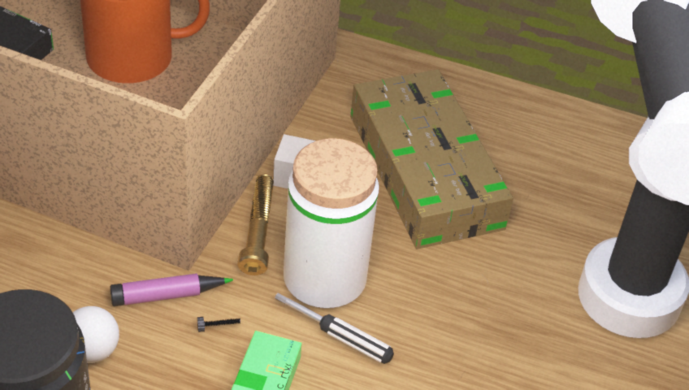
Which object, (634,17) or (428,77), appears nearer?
(634,17)

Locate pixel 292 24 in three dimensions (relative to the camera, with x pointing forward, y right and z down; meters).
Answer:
(1.085, -0.044, -0.144)

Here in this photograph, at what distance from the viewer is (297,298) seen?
3.375 feet

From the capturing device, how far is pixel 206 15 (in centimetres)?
119.9

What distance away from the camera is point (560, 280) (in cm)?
107.0

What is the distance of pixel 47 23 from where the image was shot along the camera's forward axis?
4.082 ft

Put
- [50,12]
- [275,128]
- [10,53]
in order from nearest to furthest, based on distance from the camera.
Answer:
1. [10,53]
2. [275,128]
3. [50,12]

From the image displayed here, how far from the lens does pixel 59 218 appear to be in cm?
107.3

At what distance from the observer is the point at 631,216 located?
97.7 cm

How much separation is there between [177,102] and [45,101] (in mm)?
217

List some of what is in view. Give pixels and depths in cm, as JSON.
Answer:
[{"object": "screwdriver", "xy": [345, 333], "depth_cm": 99.9}, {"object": "ball", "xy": [97, 332], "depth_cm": 95.2}]

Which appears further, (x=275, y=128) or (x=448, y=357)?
(x=275, y=128)

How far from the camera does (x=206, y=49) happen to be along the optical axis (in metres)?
1.234

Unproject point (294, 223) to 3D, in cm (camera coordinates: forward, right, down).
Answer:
(97.4, -3.8, 2.1)

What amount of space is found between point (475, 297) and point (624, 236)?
0.134 metres

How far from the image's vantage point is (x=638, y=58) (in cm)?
88.2

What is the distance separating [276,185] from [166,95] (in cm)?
15.0

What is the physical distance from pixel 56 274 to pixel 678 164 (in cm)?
50.7
